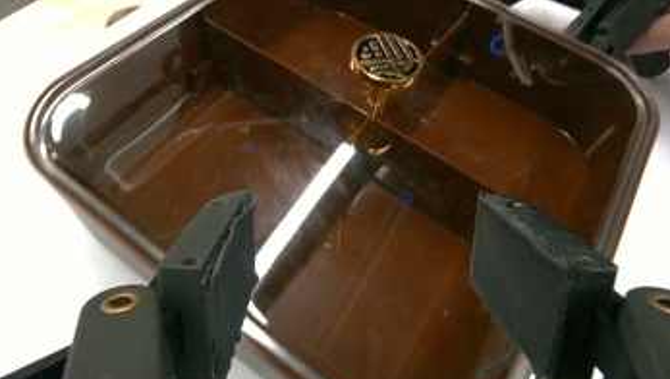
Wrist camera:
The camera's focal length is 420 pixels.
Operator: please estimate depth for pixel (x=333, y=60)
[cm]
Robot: 30.9 cm.
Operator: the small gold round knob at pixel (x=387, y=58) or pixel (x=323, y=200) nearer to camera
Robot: The small gold round knob at pixel (x=387, y=58).
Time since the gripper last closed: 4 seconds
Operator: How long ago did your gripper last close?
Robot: 4 seconds ago
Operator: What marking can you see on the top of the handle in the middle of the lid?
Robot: A black and gold character-like design
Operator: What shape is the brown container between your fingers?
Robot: It is a rectangle with rounded corners.
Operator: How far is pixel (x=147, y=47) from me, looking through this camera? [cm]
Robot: 22.9 cm.
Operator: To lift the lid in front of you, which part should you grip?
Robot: Knob
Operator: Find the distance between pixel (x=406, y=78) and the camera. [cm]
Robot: 18.4 cm.
